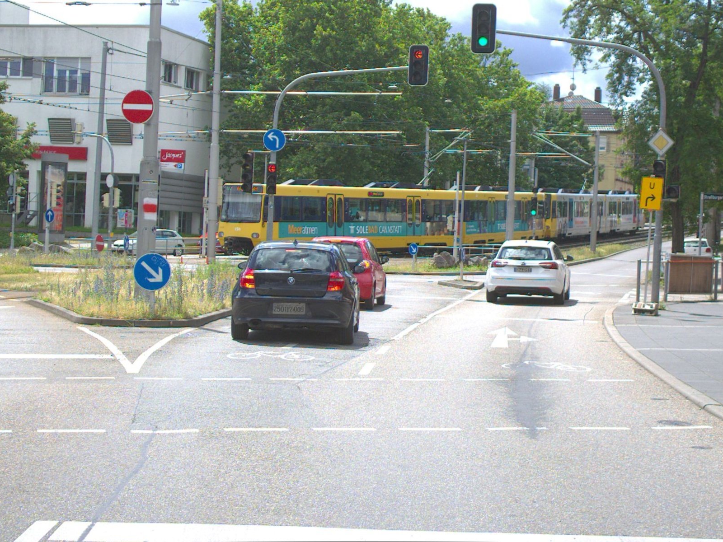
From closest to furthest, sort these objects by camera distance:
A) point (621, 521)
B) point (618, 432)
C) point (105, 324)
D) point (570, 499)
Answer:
point (621, 521) → point (570, 499) → point (618, 432) → point (105, 324)

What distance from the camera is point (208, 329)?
23221 mm

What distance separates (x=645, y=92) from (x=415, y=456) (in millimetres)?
53193

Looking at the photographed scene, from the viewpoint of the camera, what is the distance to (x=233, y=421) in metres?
12.8

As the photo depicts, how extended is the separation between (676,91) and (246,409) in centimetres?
4672

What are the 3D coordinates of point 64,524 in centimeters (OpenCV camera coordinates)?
(-155, 132, 809)

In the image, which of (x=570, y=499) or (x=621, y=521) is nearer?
(x=621, y=521)

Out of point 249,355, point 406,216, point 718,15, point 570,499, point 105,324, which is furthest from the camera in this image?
point 406,216

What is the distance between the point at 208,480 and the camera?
31.6 feet

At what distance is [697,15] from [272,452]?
48.0 metres

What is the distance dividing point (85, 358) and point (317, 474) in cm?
843

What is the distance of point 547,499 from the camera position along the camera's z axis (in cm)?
919

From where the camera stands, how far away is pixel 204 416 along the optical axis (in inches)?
508

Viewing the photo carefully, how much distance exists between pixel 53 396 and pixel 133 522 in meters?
6.14

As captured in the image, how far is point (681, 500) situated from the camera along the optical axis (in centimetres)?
939

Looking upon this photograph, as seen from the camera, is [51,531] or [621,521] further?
[621,521]

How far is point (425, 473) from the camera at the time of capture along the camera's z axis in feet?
33.1

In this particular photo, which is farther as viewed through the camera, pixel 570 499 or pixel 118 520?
pixel 570 499

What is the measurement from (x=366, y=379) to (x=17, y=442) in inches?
234

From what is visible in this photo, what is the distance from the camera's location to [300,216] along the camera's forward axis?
2789 inches

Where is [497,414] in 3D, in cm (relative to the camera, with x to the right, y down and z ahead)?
(118, 124, 1348)

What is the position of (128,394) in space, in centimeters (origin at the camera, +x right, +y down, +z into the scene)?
(-215, 113, 1427)

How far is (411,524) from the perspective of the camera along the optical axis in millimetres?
8311
